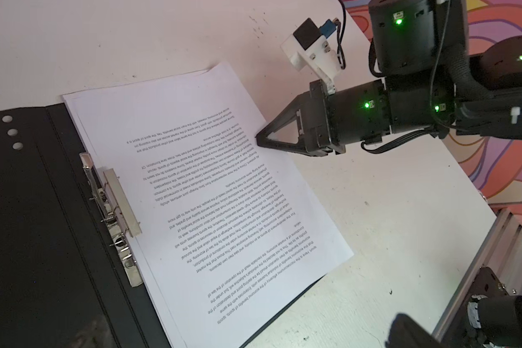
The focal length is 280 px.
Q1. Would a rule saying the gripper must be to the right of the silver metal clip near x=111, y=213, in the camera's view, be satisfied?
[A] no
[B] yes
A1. [B] yes

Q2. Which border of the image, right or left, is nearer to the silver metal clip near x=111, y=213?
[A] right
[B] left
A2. [B] left

